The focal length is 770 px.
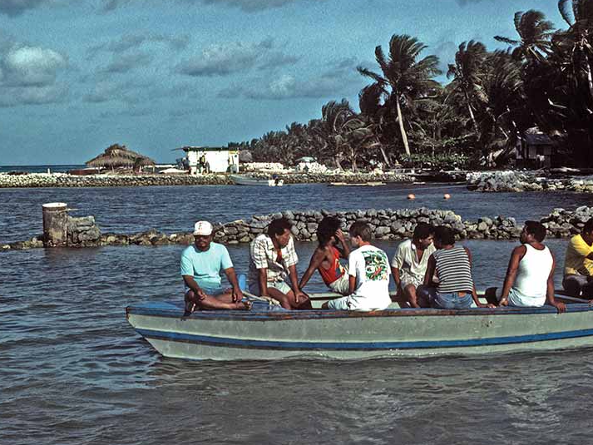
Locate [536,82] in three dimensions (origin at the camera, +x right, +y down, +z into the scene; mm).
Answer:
(19623, -11452, 62184)

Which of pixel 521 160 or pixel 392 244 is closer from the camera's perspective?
pixel 392 244

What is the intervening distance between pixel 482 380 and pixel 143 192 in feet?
231

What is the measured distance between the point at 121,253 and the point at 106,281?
5.74 meters

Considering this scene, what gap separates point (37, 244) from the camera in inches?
1014

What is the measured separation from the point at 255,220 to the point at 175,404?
61.7 ft

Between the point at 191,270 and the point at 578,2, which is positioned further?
the point at 578,2

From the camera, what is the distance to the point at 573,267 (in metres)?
11.6

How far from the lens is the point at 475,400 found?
8393 millimetres

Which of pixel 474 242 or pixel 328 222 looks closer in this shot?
pixel 328 222

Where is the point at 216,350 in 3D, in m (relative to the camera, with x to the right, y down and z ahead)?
(-1.03, 1.66, 10.15)

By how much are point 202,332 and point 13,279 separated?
34.4 ft

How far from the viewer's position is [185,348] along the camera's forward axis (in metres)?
10.2

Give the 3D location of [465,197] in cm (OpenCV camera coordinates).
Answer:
(1128, -166, 5109)

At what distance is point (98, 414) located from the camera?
27.6 ft

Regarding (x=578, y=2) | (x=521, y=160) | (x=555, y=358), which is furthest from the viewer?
(x=521, y=160)

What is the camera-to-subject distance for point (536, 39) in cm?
6485

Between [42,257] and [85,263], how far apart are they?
7.16 feet

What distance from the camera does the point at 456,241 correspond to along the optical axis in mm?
25758

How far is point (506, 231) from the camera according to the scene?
25.2 metres

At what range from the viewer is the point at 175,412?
8.38m

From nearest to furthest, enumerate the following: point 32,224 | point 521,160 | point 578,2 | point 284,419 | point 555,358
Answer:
point 284,419 → point 555,358 → point 32,224 → point 578,2 → point 521,160

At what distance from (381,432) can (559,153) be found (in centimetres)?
6538
